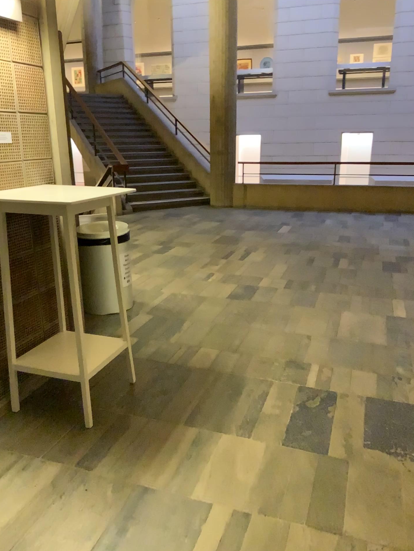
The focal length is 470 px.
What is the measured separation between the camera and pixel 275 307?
4.05 m

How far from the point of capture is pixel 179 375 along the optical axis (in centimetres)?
293

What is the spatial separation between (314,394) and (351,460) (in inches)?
21.8

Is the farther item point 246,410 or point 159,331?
point 159,331

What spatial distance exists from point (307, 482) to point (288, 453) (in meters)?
0.20

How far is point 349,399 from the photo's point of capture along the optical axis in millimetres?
2623

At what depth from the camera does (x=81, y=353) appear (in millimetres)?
2384

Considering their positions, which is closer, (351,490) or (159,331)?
(351,490)

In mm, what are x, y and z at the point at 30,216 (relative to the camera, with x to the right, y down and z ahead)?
(-979, -329, 2579)

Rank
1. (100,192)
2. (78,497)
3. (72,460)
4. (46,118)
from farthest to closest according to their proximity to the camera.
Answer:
(46,118)
(100,192)
(72,460)
(78,497)

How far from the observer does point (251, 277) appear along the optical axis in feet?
16.1

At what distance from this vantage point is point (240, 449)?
87.6 inches

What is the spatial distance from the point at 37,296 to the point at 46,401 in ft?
1.94

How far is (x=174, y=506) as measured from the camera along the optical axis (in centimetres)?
189

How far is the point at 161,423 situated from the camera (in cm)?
244

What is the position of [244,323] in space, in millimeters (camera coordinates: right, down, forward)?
(303, 384, 3746)

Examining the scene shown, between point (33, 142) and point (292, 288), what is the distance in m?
2.79

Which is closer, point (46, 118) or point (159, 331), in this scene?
point (46, 118)

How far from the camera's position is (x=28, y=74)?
99.0 inches

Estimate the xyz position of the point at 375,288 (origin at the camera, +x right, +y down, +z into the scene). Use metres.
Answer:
(1.61, 0.12, 4.43)

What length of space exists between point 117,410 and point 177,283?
88.5 inches

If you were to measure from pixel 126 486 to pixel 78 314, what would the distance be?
2.73 feet

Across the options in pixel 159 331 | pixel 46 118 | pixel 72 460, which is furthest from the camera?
pixel 159 331
